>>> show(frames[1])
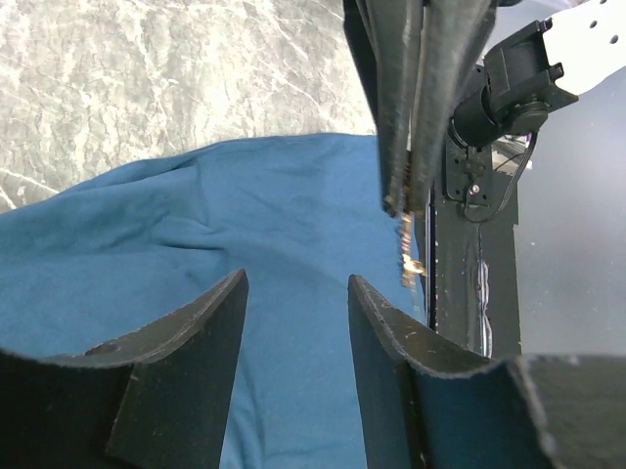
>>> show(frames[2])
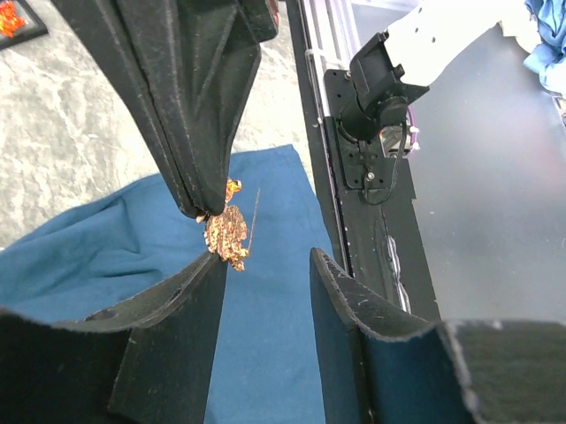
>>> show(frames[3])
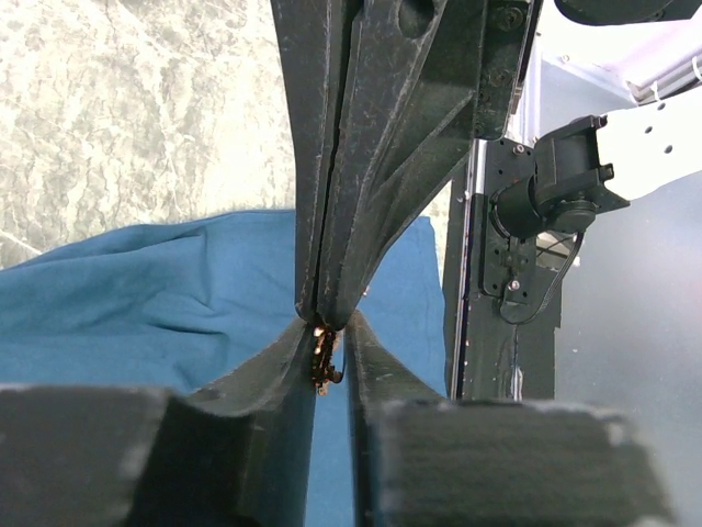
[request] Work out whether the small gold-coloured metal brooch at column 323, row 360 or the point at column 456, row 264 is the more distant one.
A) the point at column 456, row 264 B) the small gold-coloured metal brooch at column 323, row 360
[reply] A
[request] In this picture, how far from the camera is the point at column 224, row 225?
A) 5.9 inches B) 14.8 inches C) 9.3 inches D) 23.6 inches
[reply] B
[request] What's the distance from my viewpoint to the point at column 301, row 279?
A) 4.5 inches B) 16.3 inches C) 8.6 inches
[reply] A
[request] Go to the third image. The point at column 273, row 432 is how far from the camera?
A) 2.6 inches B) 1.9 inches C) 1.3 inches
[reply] A
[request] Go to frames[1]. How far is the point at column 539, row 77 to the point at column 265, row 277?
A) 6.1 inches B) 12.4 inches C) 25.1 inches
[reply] B
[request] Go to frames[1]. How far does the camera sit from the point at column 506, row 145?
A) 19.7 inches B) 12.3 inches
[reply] A
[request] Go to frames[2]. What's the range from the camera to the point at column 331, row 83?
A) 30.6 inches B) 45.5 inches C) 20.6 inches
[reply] C
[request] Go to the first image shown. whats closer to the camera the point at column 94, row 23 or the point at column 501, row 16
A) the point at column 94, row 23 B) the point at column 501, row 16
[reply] A
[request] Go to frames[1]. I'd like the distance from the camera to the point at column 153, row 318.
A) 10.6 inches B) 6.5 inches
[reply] A
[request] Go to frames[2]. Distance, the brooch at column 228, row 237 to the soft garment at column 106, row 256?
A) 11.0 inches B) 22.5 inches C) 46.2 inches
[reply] A
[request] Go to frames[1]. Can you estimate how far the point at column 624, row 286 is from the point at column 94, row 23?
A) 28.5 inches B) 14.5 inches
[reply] A
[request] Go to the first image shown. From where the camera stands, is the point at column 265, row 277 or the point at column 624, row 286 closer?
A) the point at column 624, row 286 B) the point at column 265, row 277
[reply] B
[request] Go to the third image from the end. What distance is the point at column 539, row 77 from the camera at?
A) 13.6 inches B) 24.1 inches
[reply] A
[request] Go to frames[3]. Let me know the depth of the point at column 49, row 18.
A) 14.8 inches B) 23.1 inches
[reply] A
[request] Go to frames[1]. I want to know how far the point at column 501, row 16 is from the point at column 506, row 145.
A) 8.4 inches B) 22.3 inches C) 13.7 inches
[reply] A
